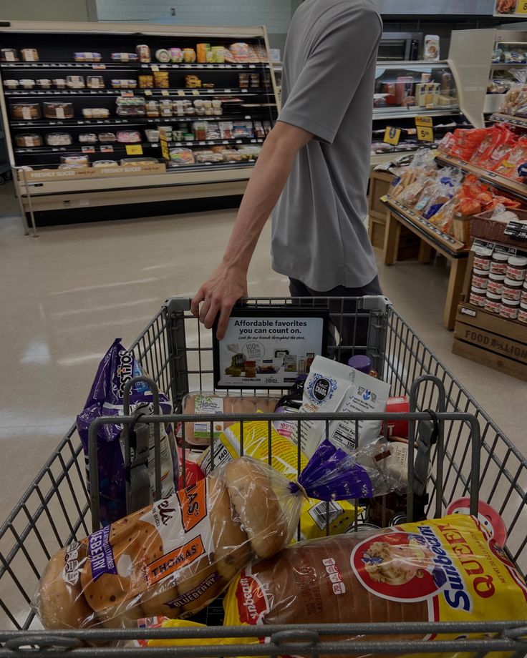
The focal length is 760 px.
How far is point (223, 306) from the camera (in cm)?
107.3
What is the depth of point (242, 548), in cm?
76.6
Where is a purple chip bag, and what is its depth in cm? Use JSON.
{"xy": [111, 434], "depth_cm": 90.4}
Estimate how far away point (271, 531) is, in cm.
77.0
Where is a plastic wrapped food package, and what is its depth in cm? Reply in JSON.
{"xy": [187, 542], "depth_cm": 77.0}
